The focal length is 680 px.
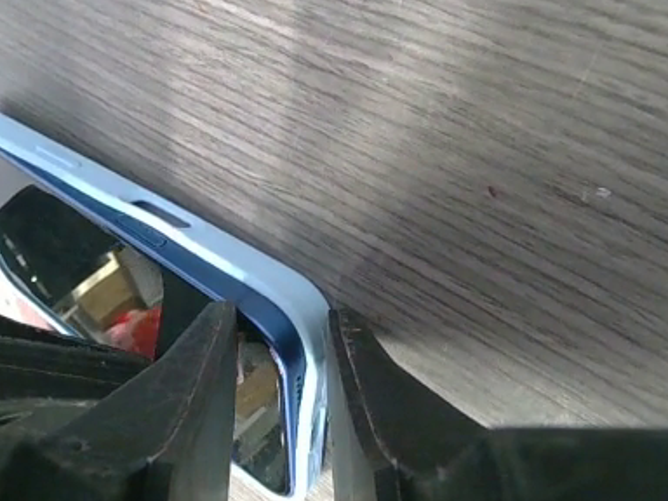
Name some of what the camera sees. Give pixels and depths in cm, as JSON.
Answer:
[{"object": "blue case", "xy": [138, 228], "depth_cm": 16.5}]

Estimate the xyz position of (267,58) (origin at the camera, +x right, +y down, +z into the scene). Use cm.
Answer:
(-1.2, -3.5, 12.3)

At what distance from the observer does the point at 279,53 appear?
4.76 inches

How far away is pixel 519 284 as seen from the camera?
0.369ft

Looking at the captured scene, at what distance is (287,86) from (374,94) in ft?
0.064

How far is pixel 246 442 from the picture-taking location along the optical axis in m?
0.178

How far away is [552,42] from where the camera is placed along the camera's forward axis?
90mm

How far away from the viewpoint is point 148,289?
17.4 centimetres

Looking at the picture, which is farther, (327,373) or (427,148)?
(327,373)

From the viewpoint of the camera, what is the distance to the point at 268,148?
135 millimetres

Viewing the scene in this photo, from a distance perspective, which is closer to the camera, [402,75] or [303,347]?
[402,75]

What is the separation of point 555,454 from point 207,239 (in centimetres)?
12.9

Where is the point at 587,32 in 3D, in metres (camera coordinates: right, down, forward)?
(0.032, -0.028, 0.087)

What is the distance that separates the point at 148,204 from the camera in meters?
0.166

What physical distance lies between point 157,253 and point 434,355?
2.73 inches

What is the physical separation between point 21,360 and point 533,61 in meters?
0.132

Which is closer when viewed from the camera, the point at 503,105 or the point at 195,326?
the point at 503,105

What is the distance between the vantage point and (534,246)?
0.107m
